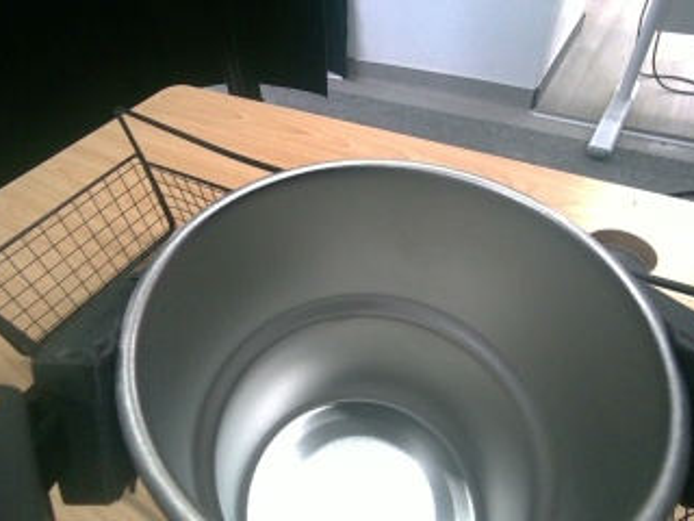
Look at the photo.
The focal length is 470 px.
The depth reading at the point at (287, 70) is 1.49 metres.
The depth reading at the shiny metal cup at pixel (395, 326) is 0.11 metres.
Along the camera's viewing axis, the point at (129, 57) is 1.24 metres out.
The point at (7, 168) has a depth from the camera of 1.09 metres.
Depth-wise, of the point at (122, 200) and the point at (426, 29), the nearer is the point at (122, 200).
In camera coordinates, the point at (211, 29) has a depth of 1.43 metres.
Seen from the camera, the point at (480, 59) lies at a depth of 1.73 metres.
